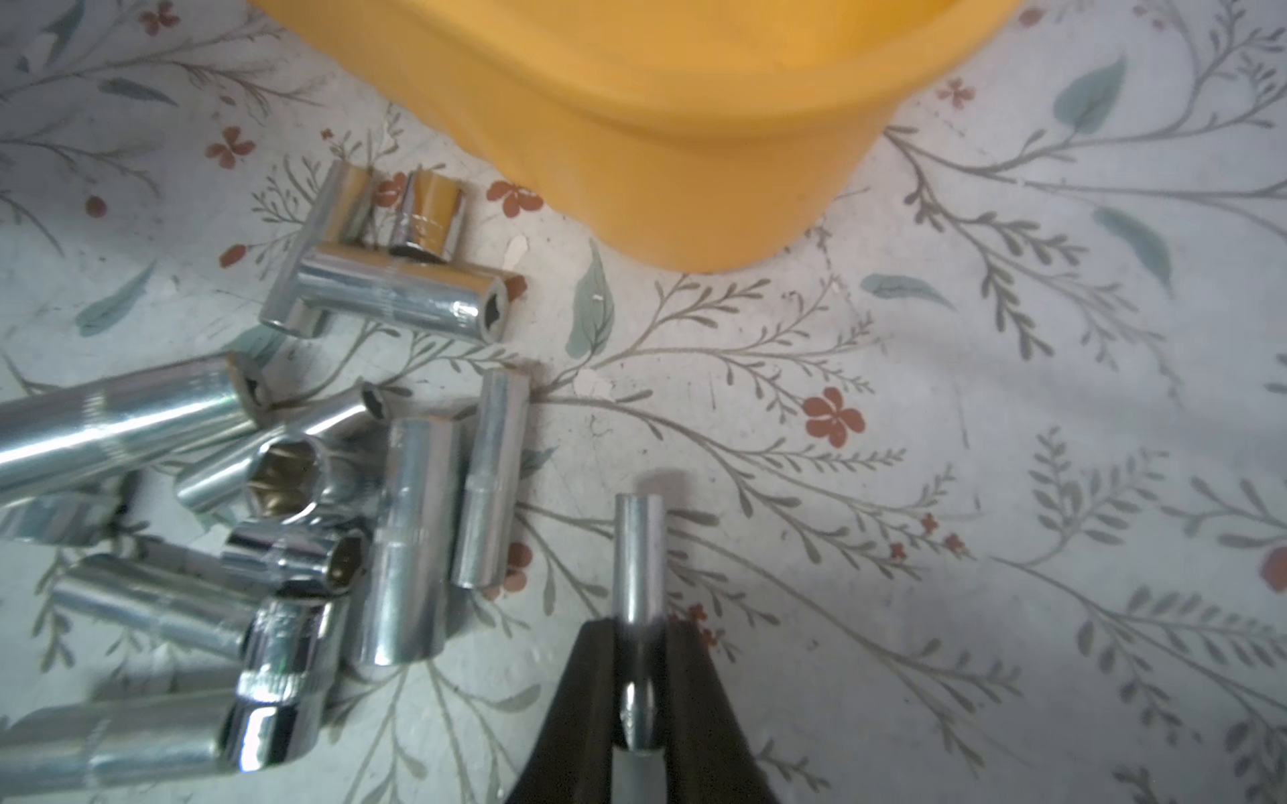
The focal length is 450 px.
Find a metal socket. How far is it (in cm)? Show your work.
Location: (480, 562)
Opposite edges: (466, 475), (517, 482)
Size in pixels = sqrt((517 - 466)^2 + (482 - 475)^2) = 51 px
Physical size ≈ 1.2 cm
Depth = focal length * physical size / size in pixels = 450 * 1.2 / 51 = 10.6 cm
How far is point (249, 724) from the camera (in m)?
0.091
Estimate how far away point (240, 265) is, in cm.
13.1
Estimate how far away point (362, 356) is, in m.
0.123
